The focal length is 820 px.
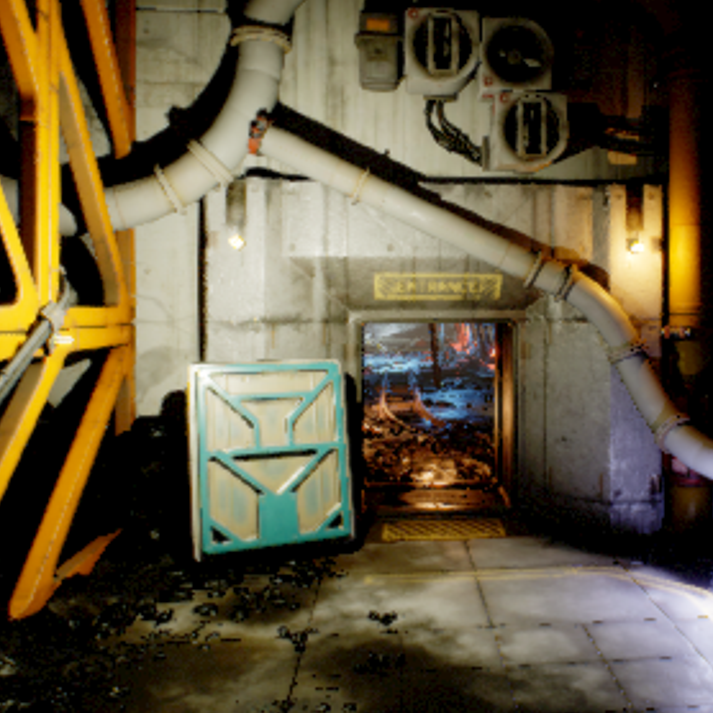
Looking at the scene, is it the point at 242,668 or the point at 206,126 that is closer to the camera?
the point at 242,668

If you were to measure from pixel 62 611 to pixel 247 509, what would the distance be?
1.90m

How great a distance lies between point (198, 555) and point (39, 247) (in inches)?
131

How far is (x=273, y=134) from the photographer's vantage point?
9011mm

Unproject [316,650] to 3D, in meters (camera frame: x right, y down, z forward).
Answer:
(-0.25, 2.24, 6.59)

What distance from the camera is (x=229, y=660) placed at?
651 centimetres

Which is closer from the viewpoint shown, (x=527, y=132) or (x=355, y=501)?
(x=527, y=132)

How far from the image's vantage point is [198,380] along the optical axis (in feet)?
28.9

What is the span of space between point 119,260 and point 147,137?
1.55 metres

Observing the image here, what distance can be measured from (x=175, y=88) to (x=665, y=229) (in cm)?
595

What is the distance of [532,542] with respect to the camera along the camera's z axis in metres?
9.12

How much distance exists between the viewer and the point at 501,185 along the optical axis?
9.21 meters

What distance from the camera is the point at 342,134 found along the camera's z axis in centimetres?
956

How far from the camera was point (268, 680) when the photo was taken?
6117mm

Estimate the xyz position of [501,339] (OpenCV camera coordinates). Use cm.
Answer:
(208, -24, 1140)

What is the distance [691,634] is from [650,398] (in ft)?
9.42

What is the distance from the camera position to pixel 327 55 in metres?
9.52

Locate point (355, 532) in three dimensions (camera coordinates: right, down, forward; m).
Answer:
(0.05, 2.00, 9.71)

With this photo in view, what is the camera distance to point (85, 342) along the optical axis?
8.29 m

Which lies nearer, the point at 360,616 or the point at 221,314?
the point at 360,616

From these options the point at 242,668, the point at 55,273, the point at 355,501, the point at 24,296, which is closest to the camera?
the point at 242,668

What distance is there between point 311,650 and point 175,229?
16.8 ft

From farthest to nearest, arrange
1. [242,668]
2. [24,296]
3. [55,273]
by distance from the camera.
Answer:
[55,273]
[24,296]
[242,668]
